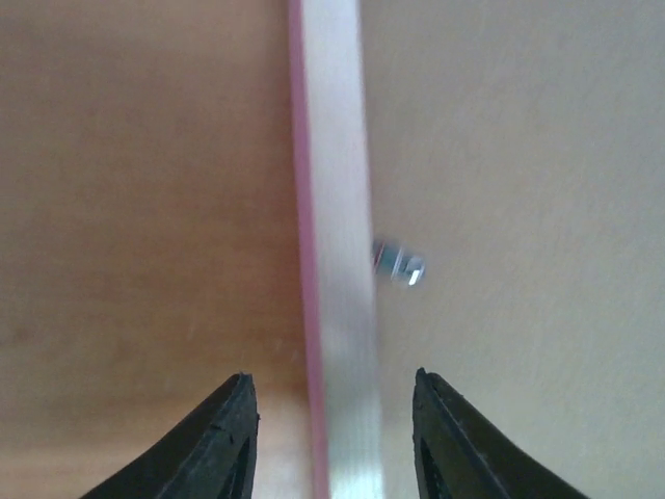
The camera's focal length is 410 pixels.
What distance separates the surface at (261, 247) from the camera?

118 millimeters

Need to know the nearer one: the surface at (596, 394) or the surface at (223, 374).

The surface at (223, 374)

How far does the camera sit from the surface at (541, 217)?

139 millimeters

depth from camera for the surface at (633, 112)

152 millimeters

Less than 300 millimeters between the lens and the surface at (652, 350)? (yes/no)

Yes

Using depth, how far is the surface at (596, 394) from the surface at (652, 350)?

29 millimeters

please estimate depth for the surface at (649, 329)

149 millimeters

